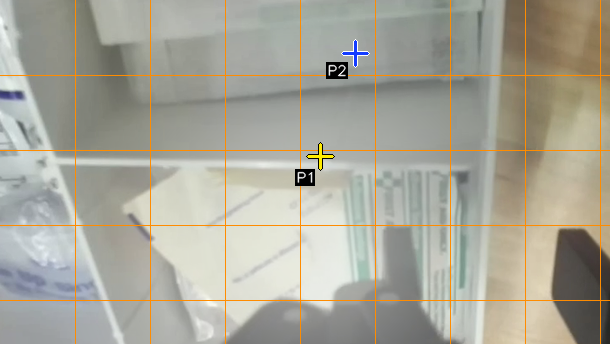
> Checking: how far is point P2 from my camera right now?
approximately 0.166 m
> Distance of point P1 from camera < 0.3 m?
yes
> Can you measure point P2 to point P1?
approximately 0.035 m
